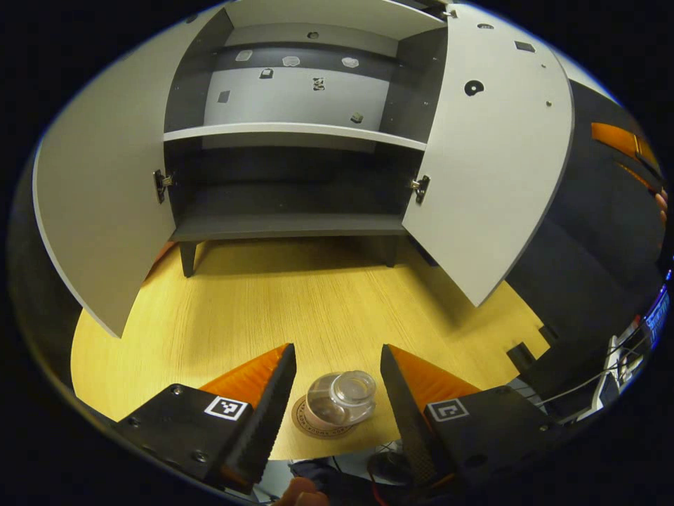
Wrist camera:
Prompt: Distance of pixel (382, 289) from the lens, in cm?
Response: 43.1 centimetres

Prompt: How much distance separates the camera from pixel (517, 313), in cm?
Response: 39.8 centimetres

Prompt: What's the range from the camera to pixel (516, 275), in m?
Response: 0.496 metres

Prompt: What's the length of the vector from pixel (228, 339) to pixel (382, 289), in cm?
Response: 30.0 centimetres

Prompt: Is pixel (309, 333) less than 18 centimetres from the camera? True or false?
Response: False

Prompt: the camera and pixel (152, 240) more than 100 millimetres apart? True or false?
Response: True

